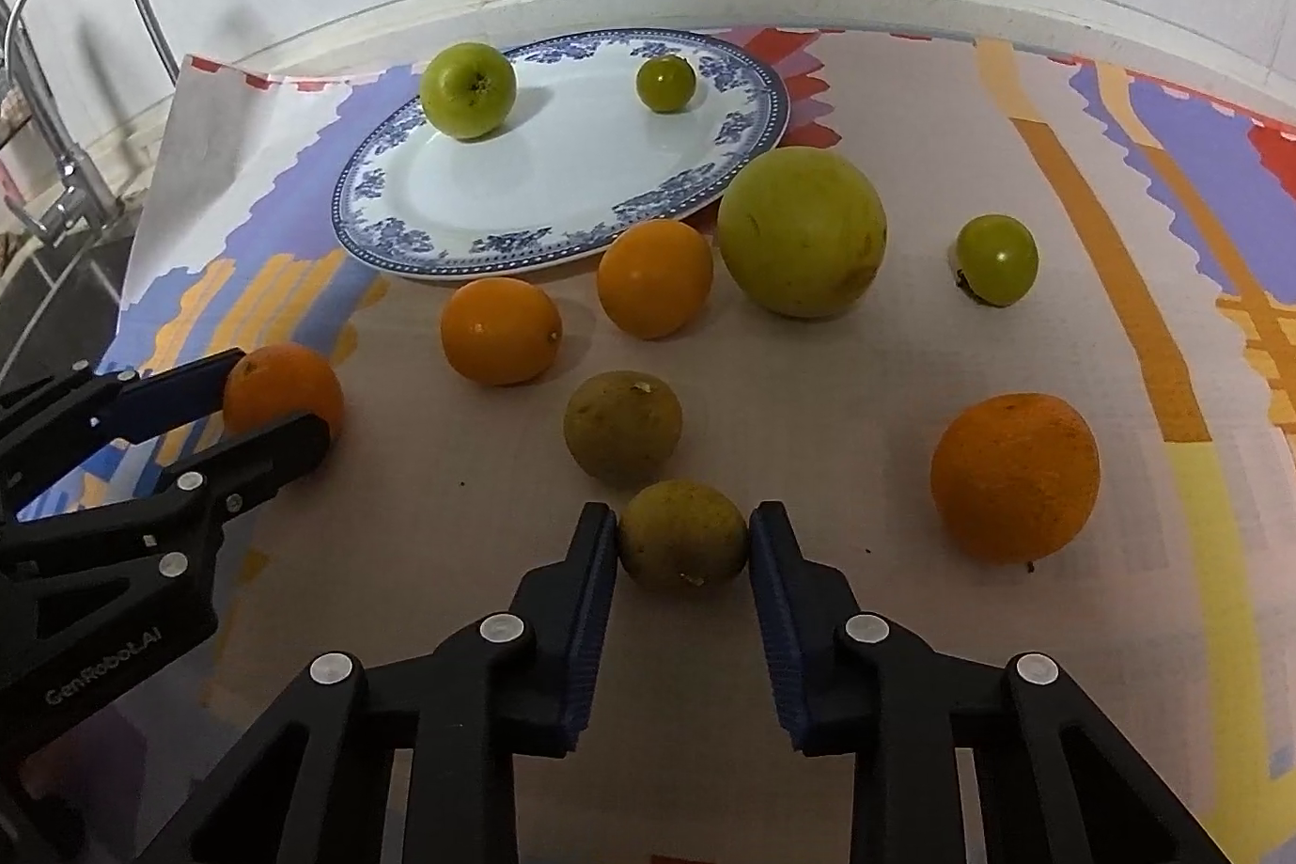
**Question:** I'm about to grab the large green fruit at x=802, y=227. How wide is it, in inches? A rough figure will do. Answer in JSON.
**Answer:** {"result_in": 2}

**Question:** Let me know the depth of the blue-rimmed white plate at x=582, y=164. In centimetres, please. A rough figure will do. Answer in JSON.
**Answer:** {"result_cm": 24}

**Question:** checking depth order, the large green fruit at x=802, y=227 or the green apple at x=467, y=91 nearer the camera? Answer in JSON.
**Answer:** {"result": "large green fruit"}

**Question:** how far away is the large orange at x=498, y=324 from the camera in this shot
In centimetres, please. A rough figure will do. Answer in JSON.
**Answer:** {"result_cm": 15}

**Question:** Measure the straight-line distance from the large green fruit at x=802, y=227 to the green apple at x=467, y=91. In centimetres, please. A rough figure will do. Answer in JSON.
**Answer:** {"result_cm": 19}

